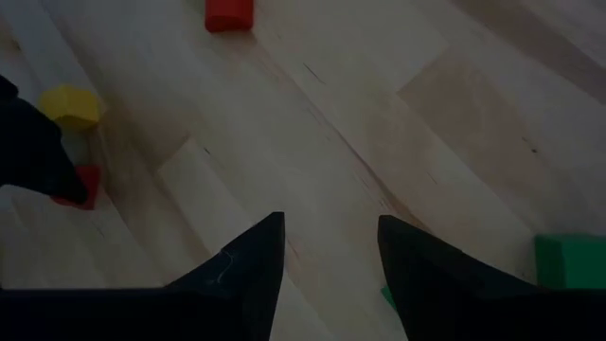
1. so is the red block seen at [89, 171] left of the tool tip or what
True or false?
True
2. Is the green block seen at [569, 254] beyond where the jaws end up after a 8 centimetres advance along their pointing direction? True or false?
False
3. What's the approach distance from the fingertips to the red block seen at [89, 171]? Roughly is fine.
About 16 centimetres
4. Tell me the sideways offset of the yellow cube seen at [68, 103] relative to the end effector. Roughly is fine.
21 centimetres to the left
5. By how much should the gripper move forward to bring its tips level with the yellow cube seen at [68, 103]? Roughly is fine.
About 16 centimetres
6. Does the green block seen at [569, 254] appear on the left or right relative to the tool tip?
Right
